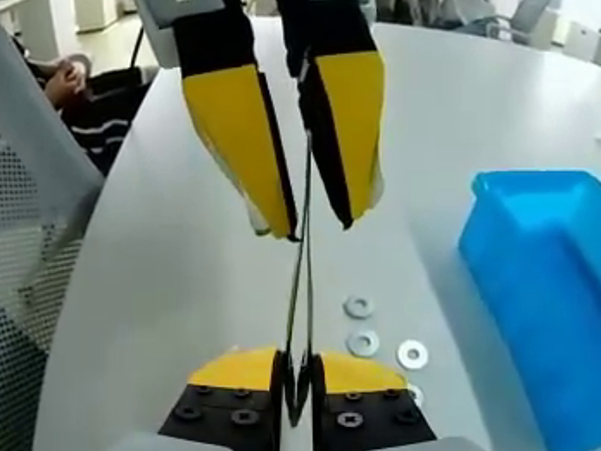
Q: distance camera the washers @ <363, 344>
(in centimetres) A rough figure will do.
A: 17 centimetres.
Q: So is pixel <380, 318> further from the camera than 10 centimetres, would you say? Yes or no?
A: Yes.
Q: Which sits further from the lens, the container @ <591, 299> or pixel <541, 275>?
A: The container @ <591, 299>.
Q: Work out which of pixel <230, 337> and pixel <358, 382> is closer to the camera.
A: Pixel <358, 382>.
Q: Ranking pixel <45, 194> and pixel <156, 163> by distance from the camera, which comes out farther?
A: Pixel <156, 163>.
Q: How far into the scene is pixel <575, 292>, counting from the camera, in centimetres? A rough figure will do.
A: 19 centimetres.
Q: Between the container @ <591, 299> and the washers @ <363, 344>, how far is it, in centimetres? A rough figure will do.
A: 16 centimetres.
